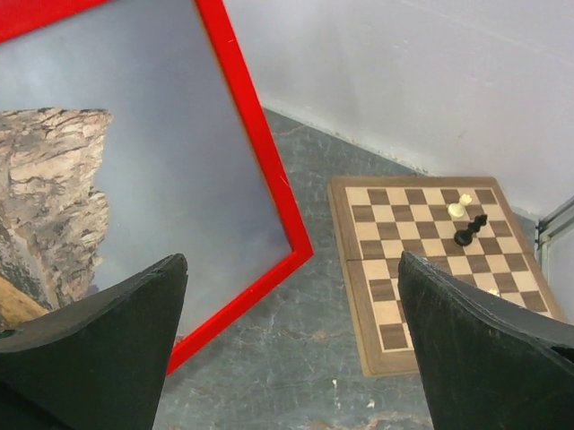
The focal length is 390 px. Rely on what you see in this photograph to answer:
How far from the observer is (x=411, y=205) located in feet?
1.903

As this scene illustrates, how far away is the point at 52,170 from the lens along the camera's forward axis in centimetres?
27.5

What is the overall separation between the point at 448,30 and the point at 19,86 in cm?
48.3

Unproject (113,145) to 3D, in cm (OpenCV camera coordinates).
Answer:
(-13.1, -5.3, 29.5)

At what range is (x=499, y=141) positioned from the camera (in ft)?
1.920

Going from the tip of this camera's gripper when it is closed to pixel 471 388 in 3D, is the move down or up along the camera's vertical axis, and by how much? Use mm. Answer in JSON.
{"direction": "down", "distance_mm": 22}

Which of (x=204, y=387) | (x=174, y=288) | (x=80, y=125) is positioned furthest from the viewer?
(x=204, y=387)

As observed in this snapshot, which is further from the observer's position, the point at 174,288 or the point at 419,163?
the point at 419,163

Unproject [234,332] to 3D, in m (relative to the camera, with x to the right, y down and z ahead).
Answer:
(-0.063, 0.142, 0.467)

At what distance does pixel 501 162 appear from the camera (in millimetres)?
611

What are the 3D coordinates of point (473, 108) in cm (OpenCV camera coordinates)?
(27.6, -15.7, 56.4)

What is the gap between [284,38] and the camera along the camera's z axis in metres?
0.598

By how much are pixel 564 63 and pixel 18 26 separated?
0.569 metres

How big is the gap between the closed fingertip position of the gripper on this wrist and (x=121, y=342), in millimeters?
70

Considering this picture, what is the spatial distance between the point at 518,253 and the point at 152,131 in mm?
526

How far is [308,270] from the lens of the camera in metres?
0.525

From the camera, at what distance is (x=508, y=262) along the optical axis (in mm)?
548

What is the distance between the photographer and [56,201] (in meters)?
0.281

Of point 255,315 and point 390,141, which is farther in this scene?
point 390,141

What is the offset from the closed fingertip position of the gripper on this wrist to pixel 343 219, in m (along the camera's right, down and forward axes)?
(0.078, -0.011, 0.399)

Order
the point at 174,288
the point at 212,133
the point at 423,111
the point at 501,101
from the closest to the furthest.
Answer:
the point at 174,288, the point at 212,133, the point at 501,101, the point at 423,111

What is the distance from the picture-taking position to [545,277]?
0.598m

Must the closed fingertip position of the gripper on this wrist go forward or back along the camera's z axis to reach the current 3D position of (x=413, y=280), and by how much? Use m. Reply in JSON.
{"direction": "back", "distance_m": 0.021}

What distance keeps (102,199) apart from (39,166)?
0.048m

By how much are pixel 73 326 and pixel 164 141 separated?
257mm

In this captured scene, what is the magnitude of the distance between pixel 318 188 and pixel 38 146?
40.4 cm

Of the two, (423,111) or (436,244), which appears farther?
(423,111)
